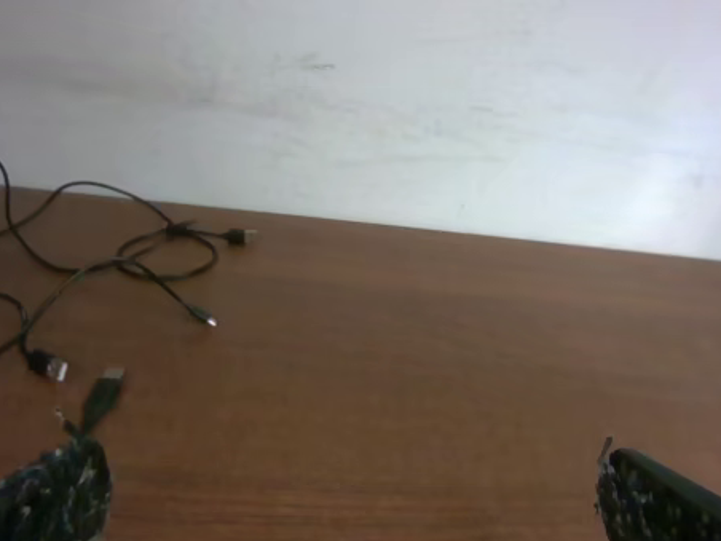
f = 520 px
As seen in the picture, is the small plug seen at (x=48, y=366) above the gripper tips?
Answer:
yes
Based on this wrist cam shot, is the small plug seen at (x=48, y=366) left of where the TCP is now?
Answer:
yes
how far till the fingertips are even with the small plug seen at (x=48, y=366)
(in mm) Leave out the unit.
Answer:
215
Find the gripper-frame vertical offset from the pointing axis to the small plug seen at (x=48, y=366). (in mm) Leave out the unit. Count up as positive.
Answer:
-126
